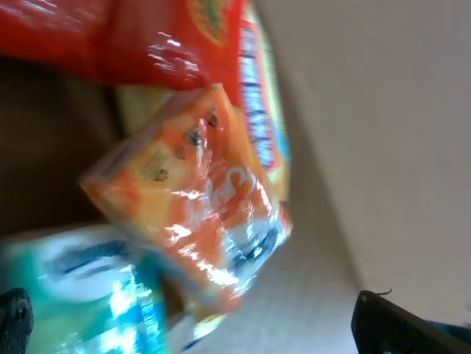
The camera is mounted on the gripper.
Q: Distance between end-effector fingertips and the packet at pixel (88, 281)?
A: 3.4 cm.
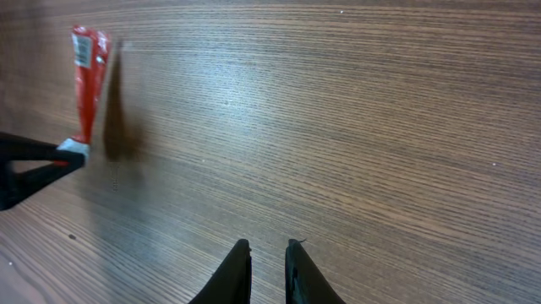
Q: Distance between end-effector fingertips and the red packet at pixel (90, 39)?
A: 32.3 cm.
